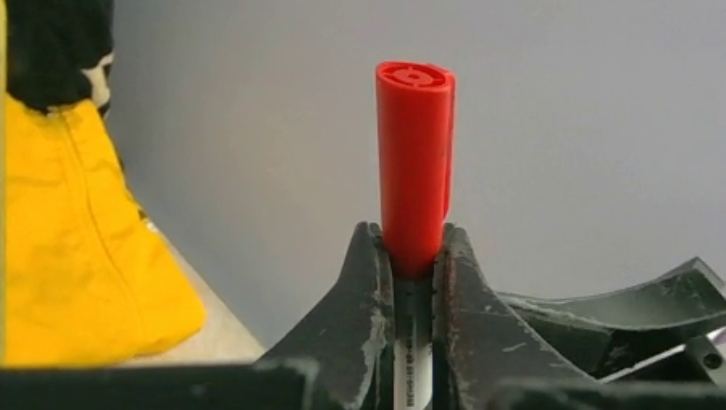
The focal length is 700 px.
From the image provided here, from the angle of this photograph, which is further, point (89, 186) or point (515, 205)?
point (515, 205)

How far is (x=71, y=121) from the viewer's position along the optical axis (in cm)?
71.5

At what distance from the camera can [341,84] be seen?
0.844 meters

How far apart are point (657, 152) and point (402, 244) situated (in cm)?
70.4

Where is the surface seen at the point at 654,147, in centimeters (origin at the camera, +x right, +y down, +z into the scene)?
(32.5, -6.4, 75.0)

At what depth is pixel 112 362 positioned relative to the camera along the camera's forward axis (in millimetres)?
618

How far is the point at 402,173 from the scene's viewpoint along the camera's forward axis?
11.8 cm

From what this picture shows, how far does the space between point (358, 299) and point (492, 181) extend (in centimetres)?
71.9

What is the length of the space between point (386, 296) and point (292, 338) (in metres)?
0.024

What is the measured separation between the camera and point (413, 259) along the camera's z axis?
0.129 m

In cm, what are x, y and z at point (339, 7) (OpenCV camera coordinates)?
(-2.7, -23.9, 83.0)

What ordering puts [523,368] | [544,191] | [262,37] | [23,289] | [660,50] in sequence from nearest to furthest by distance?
1. [523,368]
2. [23,289]
3. [660,50]
4. [544,191]
5. [262,37]

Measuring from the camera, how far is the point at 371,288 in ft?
0.373

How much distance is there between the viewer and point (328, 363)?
0.085 metres

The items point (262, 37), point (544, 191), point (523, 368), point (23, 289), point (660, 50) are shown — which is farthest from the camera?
point (262, 37)

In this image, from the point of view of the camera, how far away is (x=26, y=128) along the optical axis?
26.18 inches

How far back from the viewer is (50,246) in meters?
0.627

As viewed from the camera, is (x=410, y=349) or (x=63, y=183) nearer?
(x=410, y=349)

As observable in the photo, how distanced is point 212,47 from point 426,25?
10.86 inches

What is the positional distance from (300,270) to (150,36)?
0.355 meters

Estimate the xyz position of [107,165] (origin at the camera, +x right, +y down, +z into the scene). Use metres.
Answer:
(-0.262, -0.042, 0.739)

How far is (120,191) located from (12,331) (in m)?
0.226

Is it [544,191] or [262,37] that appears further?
[262,37]
